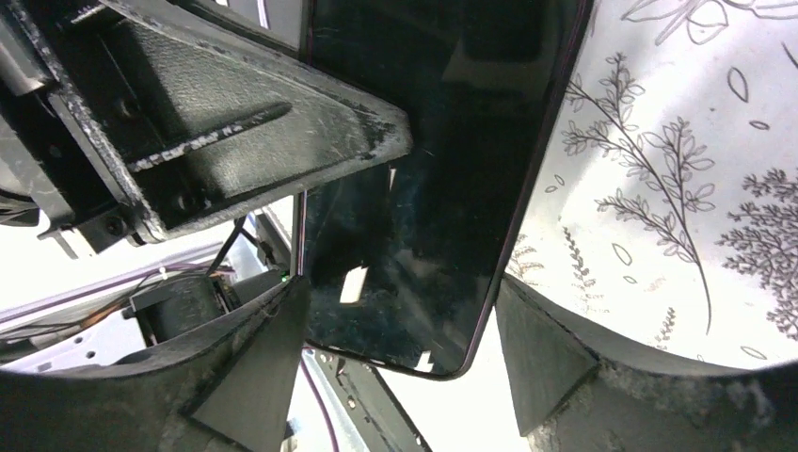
The black phone at [406, 228] lies roughly 26 millimetres from the fingertips.
